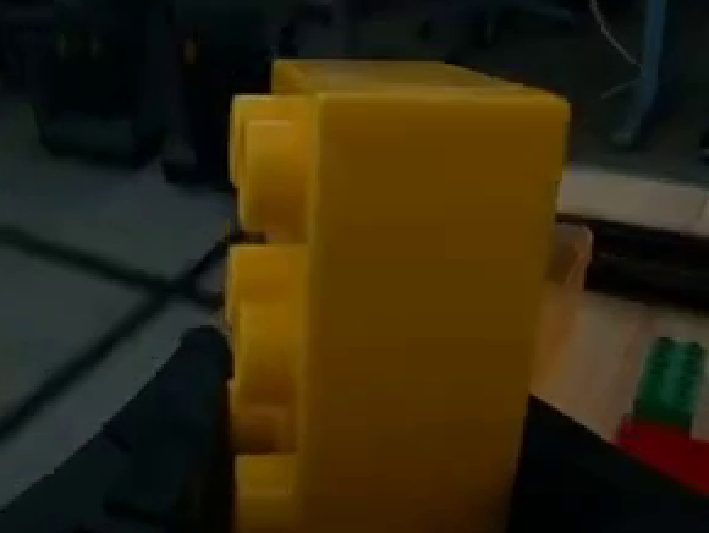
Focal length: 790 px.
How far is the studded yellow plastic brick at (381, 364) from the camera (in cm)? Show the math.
Physical span ≈ 2.7 cm
Opposite edges: (232, 363), (533, 366)
Span in pixels = √((533 − 232)² + (366 − 363)²) = 301 px
Depth = focal length × physical span / span in pixels = 790 × 2.7 / 301 = 7.1 cm
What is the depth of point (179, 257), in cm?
234.2
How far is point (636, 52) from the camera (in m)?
2.905
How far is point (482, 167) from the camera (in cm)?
6.4
